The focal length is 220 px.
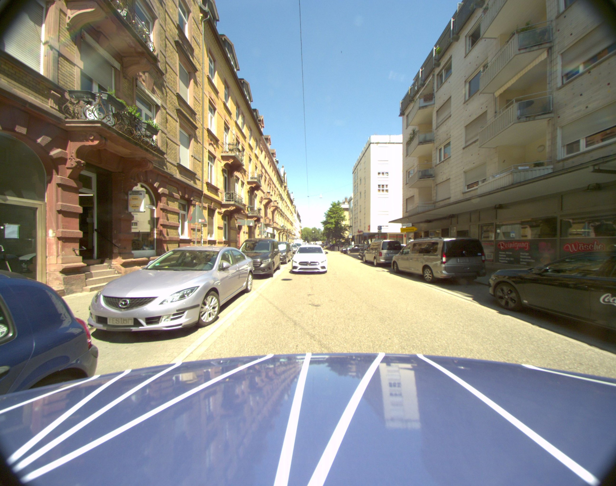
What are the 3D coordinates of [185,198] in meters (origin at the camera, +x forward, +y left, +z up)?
(11.47, 6.56, 2.51)

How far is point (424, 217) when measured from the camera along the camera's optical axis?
52.9ft

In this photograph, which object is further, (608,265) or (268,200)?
(268,200)

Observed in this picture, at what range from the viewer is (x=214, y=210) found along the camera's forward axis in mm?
14838

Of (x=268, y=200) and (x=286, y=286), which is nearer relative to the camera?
(x=286, y=286)

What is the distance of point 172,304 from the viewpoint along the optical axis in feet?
10.5

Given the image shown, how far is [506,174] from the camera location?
10512 millimetres

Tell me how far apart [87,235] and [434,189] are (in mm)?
21652

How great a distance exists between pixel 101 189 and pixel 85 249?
200 centimetres

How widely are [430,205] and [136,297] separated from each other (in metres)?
17.9

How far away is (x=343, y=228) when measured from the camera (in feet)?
183

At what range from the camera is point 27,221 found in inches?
205

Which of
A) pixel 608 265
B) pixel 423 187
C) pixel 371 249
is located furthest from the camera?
pixel 423 187

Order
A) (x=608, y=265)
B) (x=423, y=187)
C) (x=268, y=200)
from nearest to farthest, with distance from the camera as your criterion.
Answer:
(x=608, y=265)
(x=423, y=187)
(x=268, y=200)

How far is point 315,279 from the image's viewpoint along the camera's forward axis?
9704mm

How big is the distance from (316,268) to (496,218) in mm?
9872

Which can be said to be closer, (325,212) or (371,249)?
(371,249)

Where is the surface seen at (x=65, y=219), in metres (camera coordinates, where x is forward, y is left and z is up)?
(5.76, 6.48, 0.69)

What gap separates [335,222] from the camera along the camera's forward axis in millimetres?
55787

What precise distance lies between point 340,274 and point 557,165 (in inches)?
375

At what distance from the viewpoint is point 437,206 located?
16.1m

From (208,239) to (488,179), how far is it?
52.8 ft

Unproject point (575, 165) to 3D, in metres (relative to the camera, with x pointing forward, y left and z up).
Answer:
(7.59, -9.36, 2.80)
